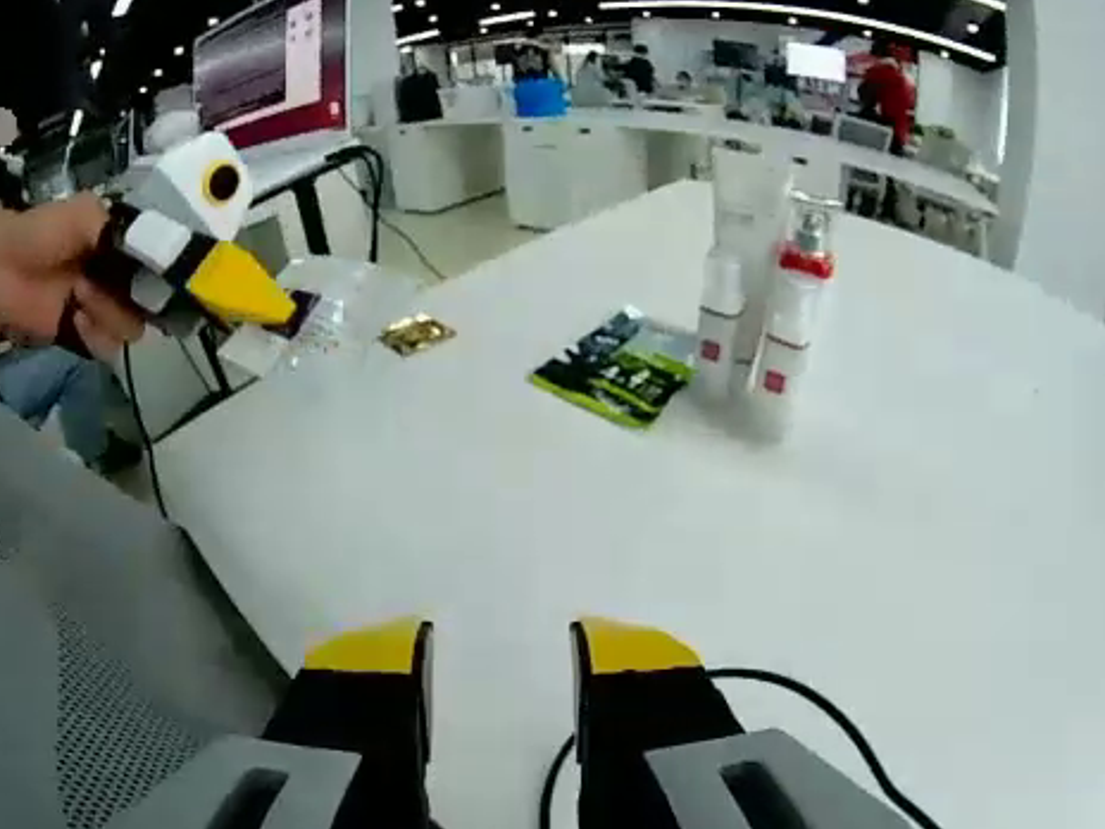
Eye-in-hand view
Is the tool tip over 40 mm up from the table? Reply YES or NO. YES.
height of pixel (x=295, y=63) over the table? ~301 mm.
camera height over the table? ~226 mm.
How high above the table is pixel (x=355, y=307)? ~152 mm.
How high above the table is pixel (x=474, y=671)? ~0 mm.
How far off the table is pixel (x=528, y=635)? ~0 mm.
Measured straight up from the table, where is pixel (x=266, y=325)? ~152 mm.
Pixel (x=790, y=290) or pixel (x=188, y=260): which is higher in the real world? Pixel (x=188, y=260).
